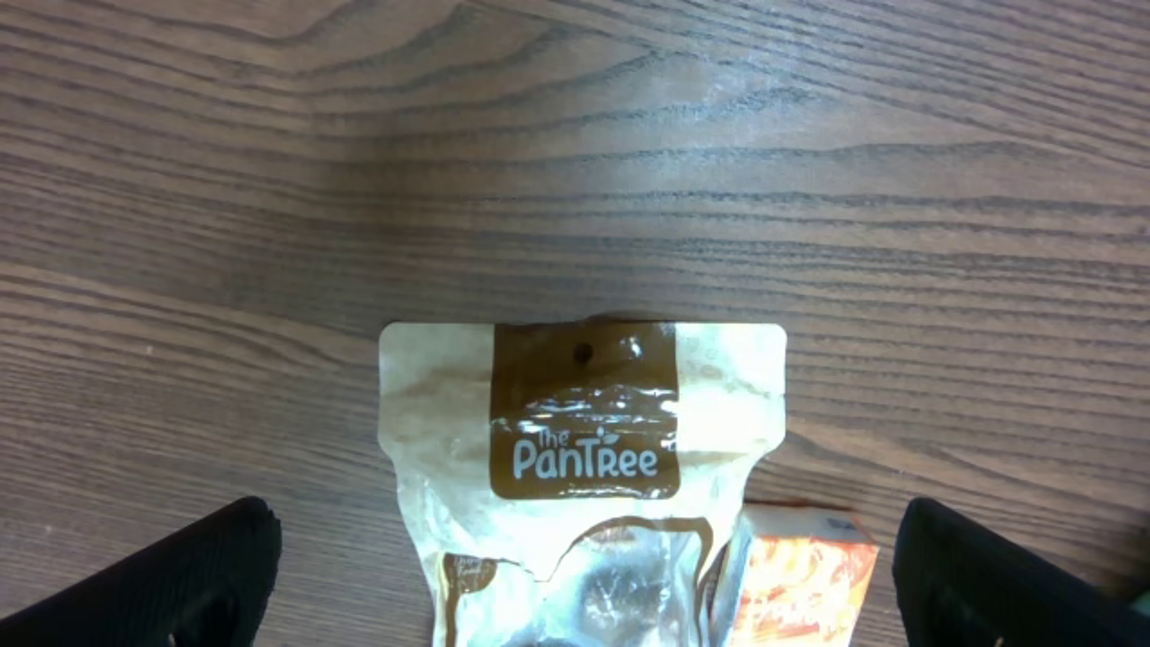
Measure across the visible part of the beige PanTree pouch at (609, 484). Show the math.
Physical span ≈ 13.4 cm
Opposite edges: (399, 484), (744, 484)
Span in the image = 744 - 399 = 345 px
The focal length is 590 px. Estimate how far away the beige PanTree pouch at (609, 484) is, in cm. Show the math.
Depth = focal length × physical span / span in the image = 590 × 13.4 / 345 = 22.9 cm
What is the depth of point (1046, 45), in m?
0.194
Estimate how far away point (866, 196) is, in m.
0.209
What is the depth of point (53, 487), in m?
0.244
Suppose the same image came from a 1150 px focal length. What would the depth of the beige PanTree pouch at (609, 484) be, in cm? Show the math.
Depth = focal length × physical span / span in the image = 1150 × 13.4 / 345 = 44.7 cm
